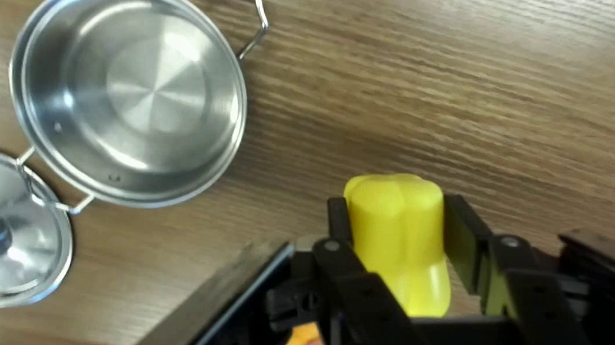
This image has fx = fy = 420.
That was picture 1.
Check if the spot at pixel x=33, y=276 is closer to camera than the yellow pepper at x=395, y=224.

no

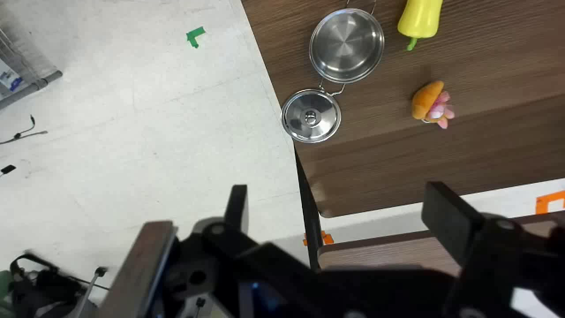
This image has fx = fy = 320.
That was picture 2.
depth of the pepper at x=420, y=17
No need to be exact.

Close to 0.43 metres.

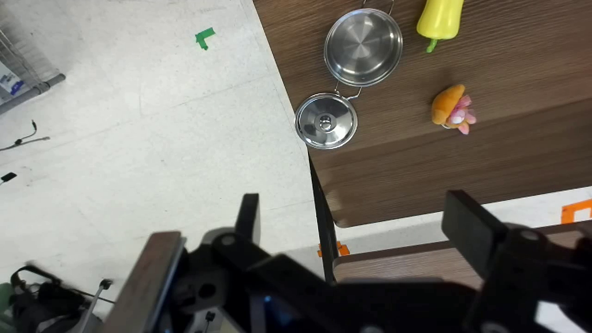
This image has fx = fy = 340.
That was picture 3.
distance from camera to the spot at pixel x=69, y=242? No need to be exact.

The camera is 1.96 metres from the spot at pixel x=69, y=242.

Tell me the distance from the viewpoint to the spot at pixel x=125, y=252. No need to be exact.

The camera is 1.98 metres from the spot at pixel x=125, y=252.

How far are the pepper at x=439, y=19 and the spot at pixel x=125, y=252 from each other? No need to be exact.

Around 2.06 metres.

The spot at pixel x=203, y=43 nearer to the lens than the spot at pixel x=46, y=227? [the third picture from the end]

yes

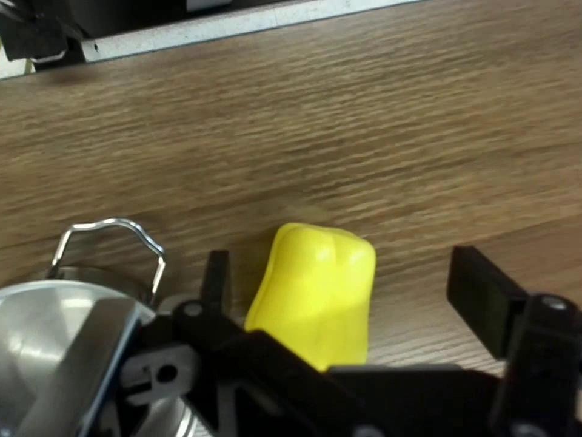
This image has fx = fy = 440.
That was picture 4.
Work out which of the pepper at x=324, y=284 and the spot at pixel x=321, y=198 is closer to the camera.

The nearer one is the pepper at x=324, y=284.

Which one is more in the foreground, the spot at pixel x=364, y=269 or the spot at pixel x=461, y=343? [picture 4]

That would be the spot at pixel x=364, y=269.

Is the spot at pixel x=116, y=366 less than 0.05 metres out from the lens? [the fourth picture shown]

no

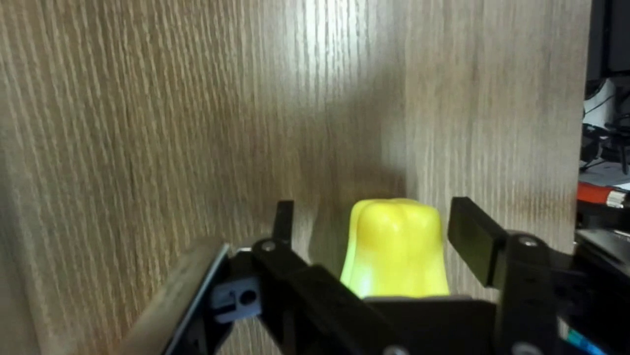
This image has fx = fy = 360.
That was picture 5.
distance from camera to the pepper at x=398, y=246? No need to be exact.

Somewhere near 0.15 metres.

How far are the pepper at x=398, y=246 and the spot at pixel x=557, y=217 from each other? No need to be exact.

0.13 metres

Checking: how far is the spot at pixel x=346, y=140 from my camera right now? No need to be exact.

Approximately 0.18 metres.

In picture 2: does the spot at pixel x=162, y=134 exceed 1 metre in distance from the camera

yes

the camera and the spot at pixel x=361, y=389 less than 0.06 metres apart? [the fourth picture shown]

no

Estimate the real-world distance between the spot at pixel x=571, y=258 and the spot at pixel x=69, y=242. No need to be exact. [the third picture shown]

The distance is about 2.36 metres.

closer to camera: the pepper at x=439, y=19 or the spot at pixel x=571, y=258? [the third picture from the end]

The spot at pixel x=571, y=258, it seems.

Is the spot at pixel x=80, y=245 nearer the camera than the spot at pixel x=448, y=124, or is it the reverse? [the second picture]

The spot at pixel x=448, y=124 is nearer.

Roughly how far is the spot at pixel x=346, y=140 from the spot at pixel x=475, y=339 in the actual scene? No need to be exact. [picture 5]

The distance is about 0.11 metres.

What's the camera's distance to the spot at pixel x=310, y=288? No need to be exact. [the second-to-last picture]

About 0.16 metres.

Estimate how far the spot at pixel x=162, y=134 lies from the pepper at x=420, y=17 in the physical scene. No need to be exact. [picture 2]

Around 1.29 metres, point to point.

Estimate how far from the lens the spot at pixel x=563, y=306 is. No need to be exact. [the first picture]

Somewhere near 0.09 metres.

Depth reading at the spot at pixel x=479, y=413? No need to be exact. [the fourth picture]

Roughly 0.08 metres.

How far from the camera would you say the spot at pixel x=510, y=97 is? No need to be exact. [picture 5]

That's 0.20 metres.

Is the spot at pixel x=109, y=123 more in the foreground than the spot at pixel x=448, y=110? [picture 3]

no

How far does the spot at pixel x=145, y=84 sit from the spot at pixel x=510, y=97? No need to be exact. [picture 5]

Roughly 0.18 metres in a straight line.

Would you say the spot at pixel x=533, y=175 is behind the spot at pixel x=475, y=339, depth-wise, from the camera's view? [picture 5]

yes

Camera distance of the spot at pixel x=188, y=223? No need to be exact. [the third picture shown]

I'd estimate 1.78 metres.

